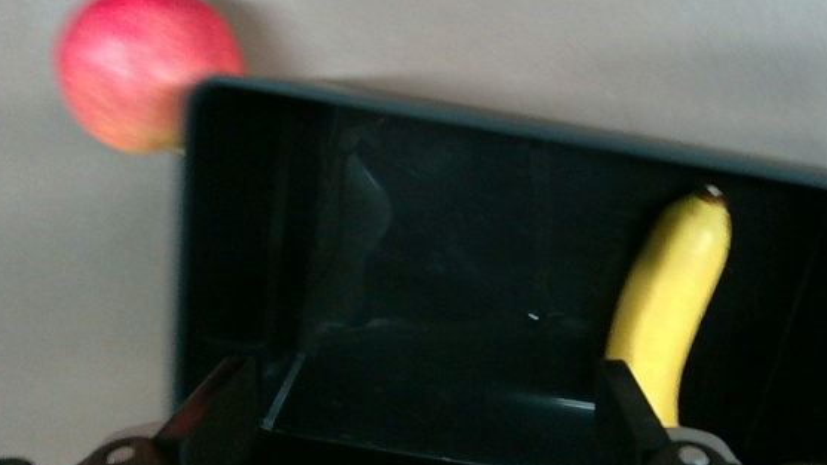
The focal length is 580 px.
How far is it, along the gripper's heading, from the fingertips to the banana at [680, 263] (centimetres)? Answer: ~12.3 cm.
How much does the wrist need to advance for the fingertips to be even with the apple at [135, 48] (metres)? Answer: ~0.082 m.
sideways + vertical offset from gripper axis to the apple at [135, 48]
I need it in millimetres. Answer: Left: 125 mm; up: 107 mm.
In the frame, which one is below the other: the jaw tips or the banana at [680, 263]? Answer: The jaw tips.
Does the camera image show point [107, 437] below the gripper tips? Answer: Yes.
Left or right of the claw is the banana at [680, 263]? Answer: Right.
